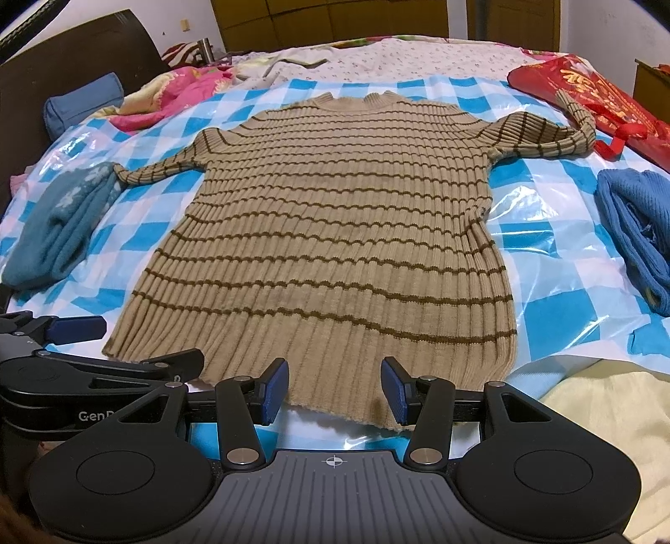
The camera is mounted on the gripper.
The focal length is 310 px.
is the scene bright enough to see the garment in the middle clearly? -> Yes, bright and clear
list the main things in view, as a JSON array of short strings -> ["tan striped knit sweater", "blue and white checked plastic sheet", "folded teal knit item", "folded blue knit item", "red shiny bag", "pink fabric", "cream cloth", "dark headboard", "black gripper arms"]
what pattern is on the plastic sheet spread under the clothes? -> Blue and white checks
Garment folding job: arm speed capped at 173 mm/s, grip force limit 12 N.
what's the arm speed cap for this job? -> 173 mm/s
How much distance separates the camera from the sheet @ <540, 234>? No need to be exact. Say it as you would aloud. -> ten inches
